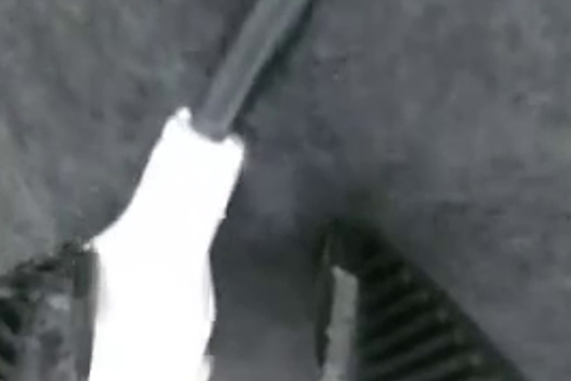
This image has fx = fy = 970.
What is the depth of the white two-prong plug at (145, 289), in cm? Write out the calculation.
Physical size ≈ 1.5 cm
Opposite edges: (97, 282), (213, 300)
Apparent size = √((213 − 97)² + (300 − 282)²) = 117 px
Depth = focal length × physical size / apparent size = 970 × 1.5 / 117 = 12.4 cm
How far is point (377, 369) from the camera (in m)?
0.100
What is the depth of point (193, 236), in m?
0.113
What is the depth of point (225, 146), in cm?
10.6
